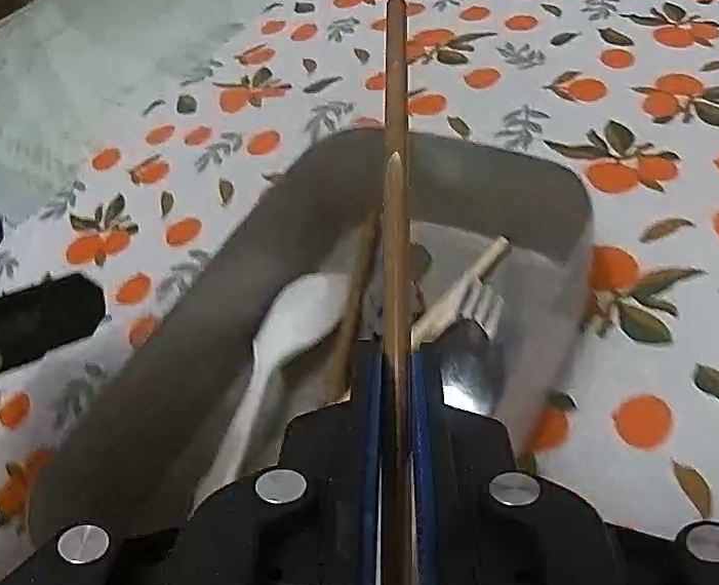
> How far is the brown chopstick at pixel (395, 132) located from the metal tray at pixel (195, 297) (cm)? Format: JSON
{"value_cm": 12}
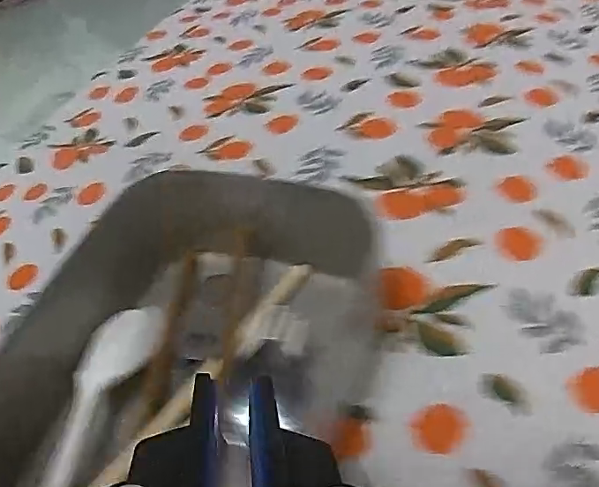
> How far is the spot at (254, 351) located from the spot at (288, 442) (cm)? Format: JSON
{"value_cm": 11}
